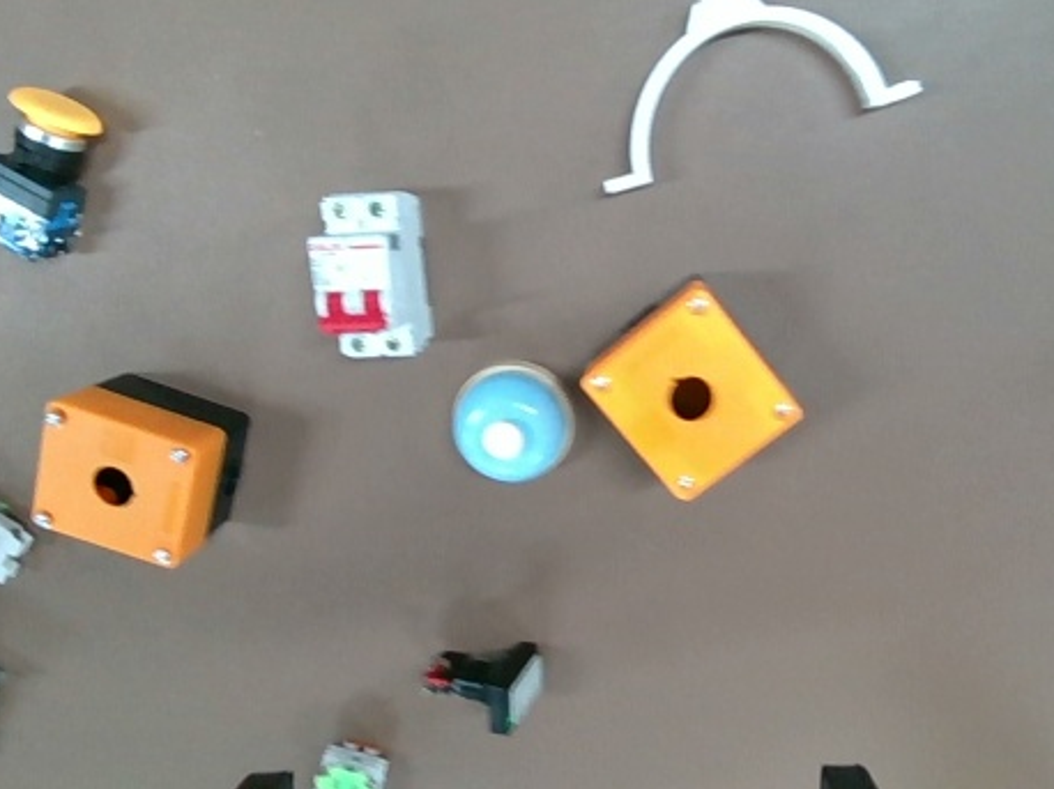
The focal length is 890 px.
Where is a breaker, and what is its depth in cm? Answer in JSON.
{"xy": [369, 279], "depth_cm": 40.9}
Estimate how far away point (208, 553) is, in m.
0.532
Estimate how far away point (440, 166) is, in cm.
45.1
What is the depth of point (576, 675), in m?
0.544
